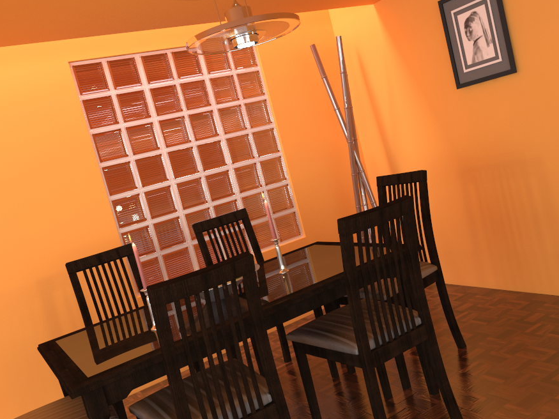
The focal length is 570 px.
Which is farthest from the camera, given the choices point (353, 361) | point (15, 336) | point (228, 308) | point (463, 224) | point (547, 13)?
point (463, 224)

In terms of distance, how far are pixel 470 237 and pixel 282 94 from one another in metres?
1.39

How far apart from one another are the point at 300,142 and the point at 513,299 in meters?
1.52

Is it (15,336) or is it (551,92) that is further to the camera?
(15,336)

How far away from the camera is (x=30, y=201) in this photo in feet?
9.03

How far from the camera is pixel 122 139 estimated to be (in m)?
2.99

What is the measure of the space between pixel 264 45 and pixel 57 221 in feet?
5.14

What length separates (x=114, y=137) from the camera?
9.75 feet

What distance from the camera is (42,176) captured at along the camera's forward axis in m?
2.78

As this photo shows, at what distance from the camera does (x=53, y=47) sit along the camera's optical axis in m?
2.83

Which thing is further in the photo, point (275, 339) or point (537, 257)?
point (275, 339)

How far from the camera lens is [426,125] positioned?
10.5 feet

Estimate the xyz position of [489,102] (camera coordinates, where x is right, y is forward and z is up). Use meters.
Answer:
(1.05, 2.79, 0.53)

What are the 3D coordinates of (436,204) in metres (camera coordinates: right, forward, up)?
(0.92, 3.30, 0.03)

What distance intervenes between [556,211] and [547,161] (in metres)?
0.24

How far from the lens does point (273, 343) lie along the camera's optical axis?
3161 millimetres

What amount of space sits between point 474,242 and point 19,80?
249cm

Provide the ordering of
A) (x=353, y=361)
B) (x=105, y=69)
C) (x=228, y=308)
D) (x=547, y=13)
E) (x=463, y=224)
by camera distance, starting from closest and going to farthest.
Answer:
(x=228, y=308)
(x=353, y=361)
(x=547, y=13)
(x=105, y=69)
(x=463, y=224)

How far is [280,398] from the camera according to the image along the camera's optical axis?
60.9 inches

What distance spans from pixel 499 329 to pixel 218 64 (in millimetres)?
2061

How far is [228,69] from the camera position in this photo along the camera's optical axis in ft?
10.8

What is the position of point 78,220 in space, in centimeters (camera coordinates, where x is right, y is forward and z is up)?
(-100, 286, -5)

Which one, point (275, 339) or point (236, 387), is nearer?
point (236, 387)
